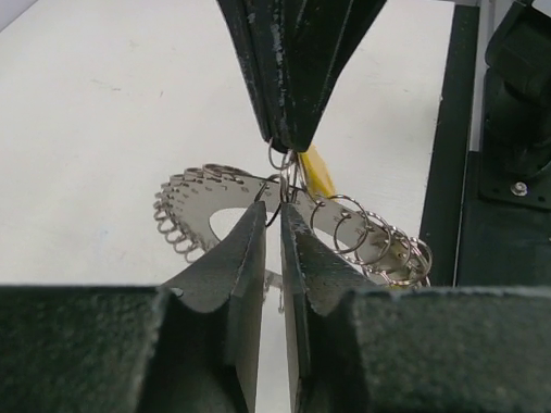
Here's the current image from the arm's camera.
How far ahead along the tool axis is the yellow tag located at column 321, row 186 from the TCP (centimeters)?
1.6
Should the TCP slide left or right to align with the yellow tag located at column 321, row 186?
right
